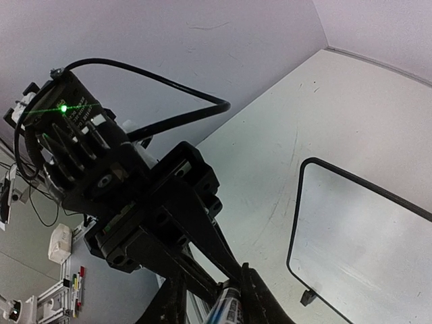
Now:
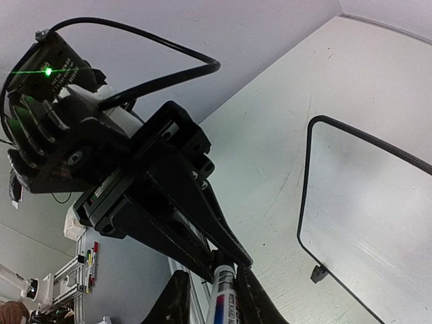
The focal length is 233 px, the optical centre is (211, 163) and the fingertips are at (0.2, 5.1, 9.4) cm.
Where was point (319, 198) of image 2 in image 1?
[308, 229]
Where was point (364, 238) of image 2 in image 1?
[350, 264]
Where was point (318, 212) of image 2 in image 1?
[307, 242]
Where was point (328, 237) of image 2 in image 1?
[316, 264]
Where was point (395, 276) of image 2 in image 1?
[379, 296]
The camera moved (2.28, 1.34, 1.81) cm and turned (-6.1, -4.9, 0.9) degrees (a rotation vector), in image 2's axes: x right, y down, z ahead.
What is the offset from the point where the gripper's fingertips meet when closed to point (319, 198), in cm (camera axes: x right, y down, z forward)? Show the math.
In image 1: (308, 229)
Lens distortion: too large to triangulate
Depth ~ 24.7 cm
Right of the camera ~ 12.5 cm
Down from the camera ~ 4.0 cm
Offset = (right, down, depth) - fingertips = (12.5, 4.0, 24.7) - (0.2, 5.1, 9.4) = (12.3, -1.1, 15.3) cm
If I closed now, would that point be between the fingertips? no
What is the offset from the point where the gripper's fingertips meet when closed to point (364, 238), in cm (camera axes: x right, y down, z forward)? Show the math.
In image 1: (350, 264)
Lens distortion: too large to triangulate
Depth ~ 19.7 cm
Right of the camera ~ 15.9 cm
Down from the camera ~ 7.8 cm
Offset = (right, down, depth) - fingertips = (15.9, 7.8, 19.7) - (0.2, 5.1, 9.4) = (15.7, 2.7, 10.3) cm
If I closed now, would that point be between the fingertips? no
